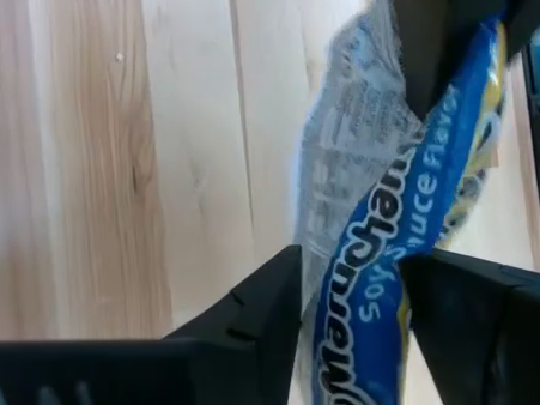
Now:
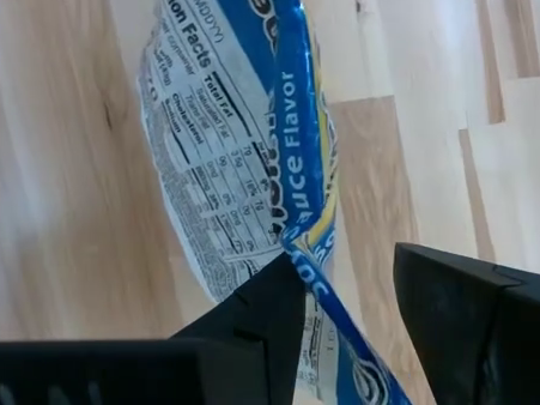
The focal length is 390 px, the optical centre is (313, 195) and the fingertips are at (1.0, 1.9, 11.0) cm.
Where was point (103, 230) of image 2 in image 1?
[115, 285]
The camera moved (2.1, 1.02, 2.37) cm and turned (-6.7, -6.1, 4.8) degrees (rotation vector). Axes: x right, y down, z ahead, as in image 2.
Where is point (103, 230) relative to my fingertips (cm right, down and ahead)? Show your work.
Match in image 1: (115, 285)
Lens distortion: small
Without the rotation = (115, 285) rotated by (6.7, 6.1, -4.8) degrees = (174, 249)
Shift in x = 174 − 103 = 71 px
Pixels from centre = 174 − 313 = -139 px
Depth = (focal length × move right − pixels from centre × move ahead) ÷ shift = (390 × 2.1 − (-139) × 2.37) ÷ 71 = (819 − (-329.43)) ÷ 71 = 1148.43 ÷ 71 = 16.2 cm
Right of the camera = (x − centre x) × depth ÷ focal length = (103 − 313) × 16.2 ÷ 390 = -8.7 cm
Down from the camera = (y − centre y) × depth ÷ focal length = (230 − 195) × 16.2 ÷ 390 = 1.5 cm
Offset = (right, down, depth) − fingertips = (-8.7, 1.5, 16.2) − (1.0, 1.9, 11.0) = (-9.7, -0.4, 5.2) cm
Would the fingertips close on that exact spot? no
